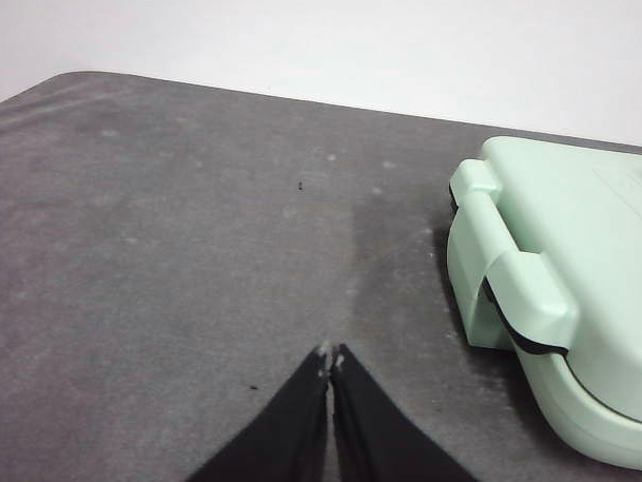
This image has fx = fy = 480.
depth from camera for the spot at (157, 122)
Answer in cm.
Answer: The depth is 55.6cm.
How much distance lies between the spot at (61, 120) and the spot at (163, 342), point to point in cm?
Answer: approx 37.0cm
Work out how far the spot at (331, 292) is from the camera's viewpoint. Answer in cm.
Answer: The camera is 33.0cm from the spot at (331, 292).
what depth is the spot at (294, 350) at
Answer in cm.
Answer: Close to 28.0cm.
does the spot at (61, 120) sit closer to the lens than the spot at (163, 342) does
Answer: nope
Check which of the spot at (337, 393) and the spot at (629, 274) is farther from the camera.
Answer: The spot at (629, 274) is further.
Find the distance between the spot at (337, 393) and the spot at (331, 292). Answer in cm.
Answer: ~23.1cm
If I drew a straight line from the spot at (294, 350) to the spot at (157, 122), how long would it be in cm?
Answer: Somewhere around 38.1cm.
